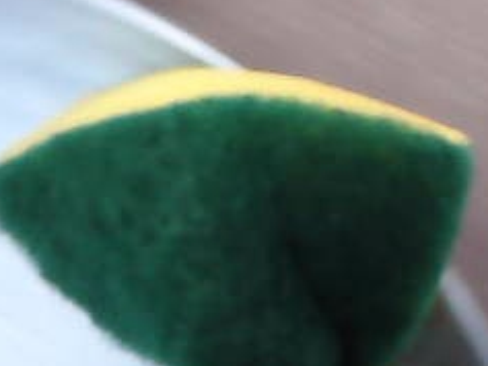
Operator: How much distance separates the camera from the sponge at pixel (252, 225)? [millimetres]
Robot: about 109 millimetres
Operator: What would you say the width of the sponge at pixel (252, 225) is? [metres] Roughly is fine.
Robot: about 0.05 metres
